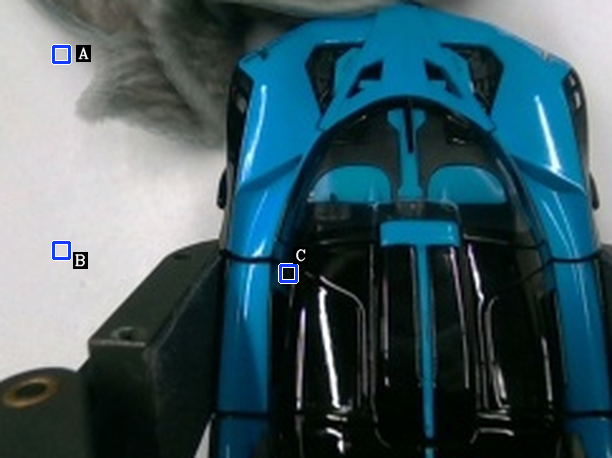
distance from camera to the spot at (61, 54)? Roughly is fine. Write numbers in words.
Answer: One hundred fifty-three millimetres.
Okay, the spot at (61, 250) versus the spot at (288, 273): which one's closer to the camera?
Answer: The spot at (288, 273).
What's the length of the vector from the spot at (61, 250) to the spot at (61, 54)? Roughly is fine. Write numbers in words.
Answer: Fifty-eight millimetres.
